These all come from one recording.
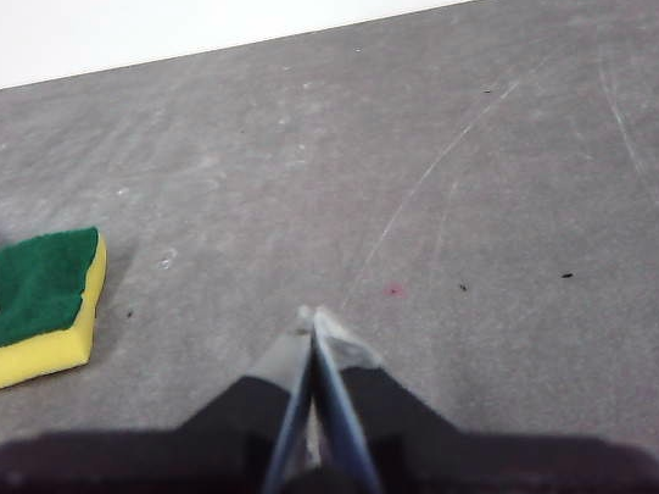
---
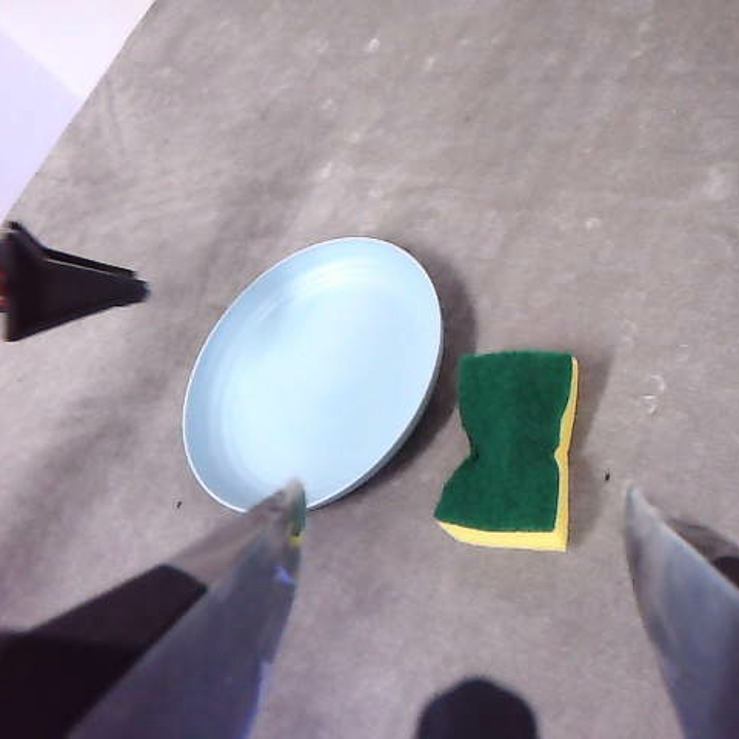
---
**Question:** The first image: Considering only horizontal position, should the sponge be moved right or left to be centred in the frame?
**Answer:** right

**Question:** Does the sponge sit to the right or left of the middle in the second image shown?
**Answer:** right

